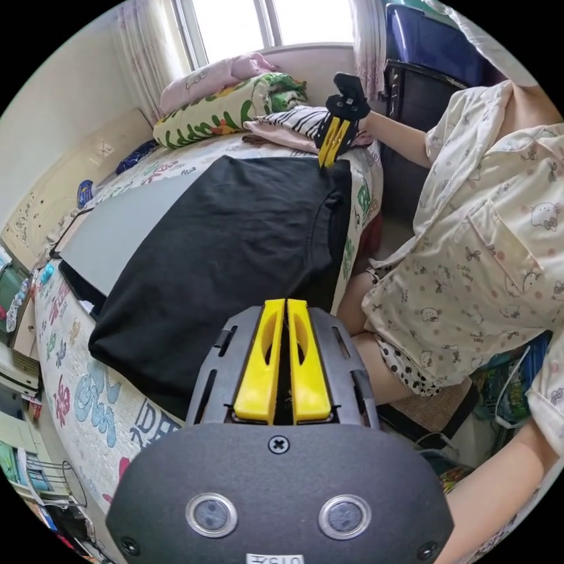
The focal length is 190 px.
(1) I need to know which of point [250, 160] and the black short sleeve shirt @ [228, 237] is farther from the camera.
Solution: Point [250, 160]
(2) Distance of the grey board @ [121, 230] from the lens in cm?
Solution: 48.8 cm
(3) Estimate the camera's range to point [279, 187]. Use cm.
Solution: 41.1 cm
